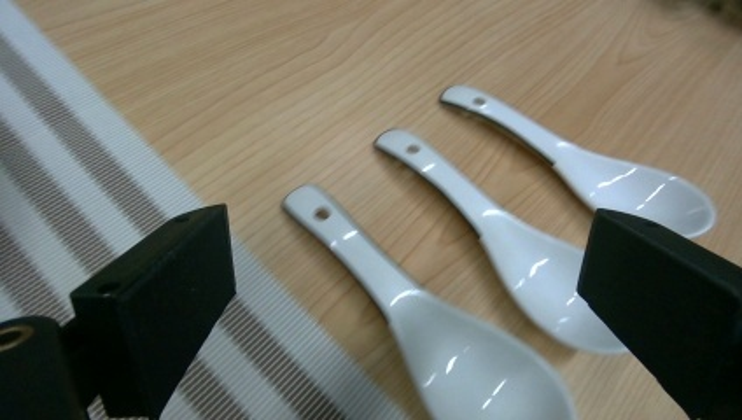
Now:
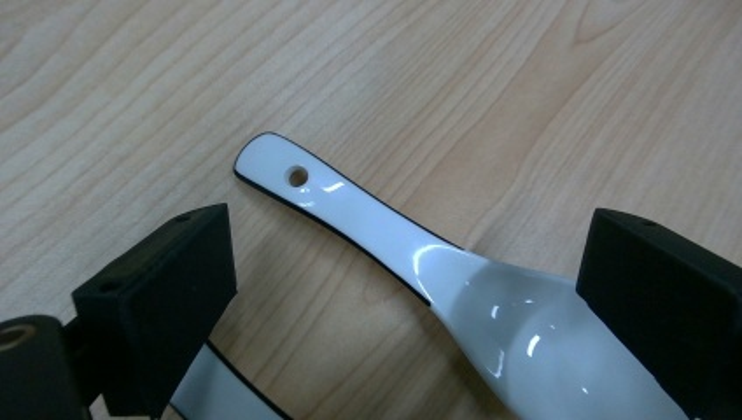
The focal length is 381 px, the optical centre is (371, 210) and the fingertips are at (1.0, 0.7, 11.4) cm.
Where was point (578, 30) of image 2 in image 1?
[620, 57]
